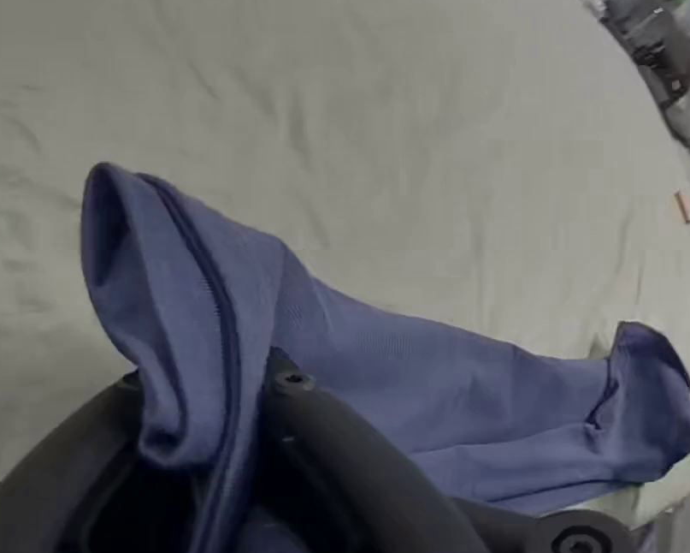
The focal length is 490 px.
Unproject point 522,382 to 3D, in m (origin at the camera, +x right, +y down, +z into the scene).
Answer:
(0.094, 0.059, 0.250)

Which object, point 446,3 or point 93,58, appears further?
point 446,3

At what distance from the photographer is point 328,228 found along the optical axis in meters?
0.313

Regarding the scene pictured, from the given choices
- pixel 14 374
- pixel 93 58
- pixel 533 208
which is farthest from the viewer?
pixel 533 208

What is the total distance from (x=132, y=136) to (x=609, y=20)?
6.110 metres

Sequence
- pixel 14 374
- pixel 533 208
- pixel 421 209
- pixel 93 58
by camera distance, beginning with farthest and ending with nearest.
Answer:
pixel 533 208 → pixel 421 209 → pixel 93 58 → pixel 14 374

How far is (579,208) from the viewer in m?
0.564

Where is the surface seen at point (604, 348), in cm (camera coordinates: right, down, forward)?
(28.6, 9.3, 49.9)

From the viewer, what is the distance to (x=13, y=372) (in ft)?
0.578

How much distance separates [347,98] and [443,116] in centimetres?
12.0

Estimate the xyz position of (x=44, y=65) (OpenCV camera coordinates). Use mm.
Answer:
(-167, -113, 215)

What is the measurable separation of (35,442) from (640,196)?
87.3 cm

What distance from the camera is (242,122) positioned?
293 millimetres

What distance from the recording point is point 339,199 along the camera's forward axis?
32.6 cm

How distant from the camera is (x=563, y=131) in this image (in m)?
0.621

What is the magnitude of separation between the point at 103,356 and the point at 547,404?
9.14 inches

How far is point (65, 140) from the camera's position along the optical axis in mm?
215

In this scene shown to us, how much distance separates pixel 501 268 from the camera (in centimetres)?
42.0

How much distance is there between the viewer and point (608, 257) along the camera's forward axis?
57.5 centimetres

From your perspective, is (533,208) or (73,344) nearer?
(73,344)

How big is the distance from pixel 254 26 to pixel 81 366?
27.4 cm

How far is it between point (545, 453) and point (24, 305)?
0.897 feet

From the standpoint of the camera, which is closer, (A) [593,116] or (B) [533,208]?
(B) [533,208]
